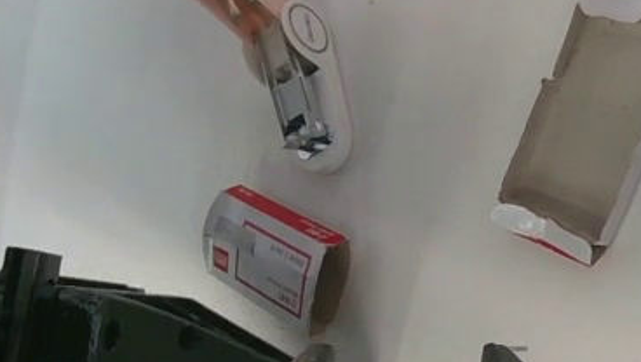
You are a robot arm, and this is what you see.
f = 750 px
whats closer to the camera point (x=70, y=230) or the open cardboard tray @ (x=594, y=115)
The open cardboard tray @ (x=594, y=115).
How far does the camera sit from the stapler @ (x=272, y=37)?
About 30.2cm.
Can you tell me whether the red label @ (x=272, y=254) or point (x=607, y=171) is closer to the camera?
Point (x=607, y=171).
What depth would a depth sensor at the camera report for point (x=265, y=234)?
About 30.3cm.
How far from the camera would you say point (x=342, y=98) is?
About 30.3cm.
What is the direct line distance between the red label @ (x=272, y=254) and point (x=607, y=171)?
About 13.5cm.
